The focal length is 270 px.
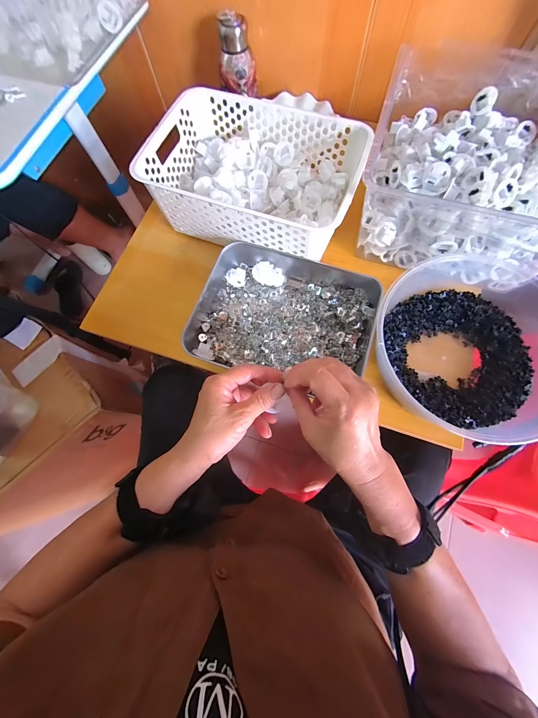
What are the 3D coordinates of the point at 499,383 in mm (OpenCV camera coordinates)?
(316, 34, 364)

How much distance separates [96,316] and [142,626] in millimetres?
432

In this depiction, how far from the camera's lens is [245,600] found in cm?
20.6

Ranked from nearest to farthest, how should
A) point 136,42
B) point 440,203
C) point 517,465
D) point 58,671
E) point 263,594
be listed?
point 58,671 → point 263,594 → point 440,203 → point 517,465 → point 136,42

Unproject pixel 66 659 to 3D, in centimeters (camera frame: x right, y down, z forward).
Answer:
(-12.9, 19.1, 16.8)

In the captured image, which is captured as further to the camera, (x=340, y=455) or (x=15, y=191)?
(x=15, y=191)

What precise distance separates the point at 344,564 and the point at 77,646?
277mm

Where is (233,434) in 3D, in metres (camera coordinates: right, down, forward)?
(-0.033, 0.071, 0.250)

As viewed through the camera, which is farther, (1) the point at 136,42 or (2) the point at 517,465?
(1) the point at 136,42

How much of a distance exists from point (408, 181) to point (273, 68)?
1.363ft

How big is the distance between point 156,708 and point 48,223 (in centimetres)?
96.0

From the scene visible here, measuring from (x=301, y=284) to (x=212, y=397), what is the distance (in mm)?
262

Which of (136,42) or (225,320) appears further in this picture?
(136,42)

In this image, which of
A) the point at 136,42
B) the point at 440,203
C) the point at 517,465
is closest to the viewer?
the point at 440,203

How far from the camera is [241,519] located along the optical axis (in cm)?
32.0

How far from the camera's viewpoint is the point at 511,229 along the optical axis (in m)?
0.38

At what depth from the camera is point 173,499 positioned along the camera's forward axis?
25.4 centimetres

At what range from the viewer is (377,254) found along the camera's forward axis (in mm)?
432

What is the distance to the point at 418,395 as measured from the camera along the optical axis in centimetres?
36.0

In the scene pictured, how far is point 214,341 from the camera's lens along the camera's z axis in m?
0.41

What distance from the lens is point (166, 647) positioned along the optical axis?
17.1 cm

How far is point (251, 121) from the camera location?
1.423ft

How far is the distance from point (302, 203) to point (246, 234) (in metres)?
0.13
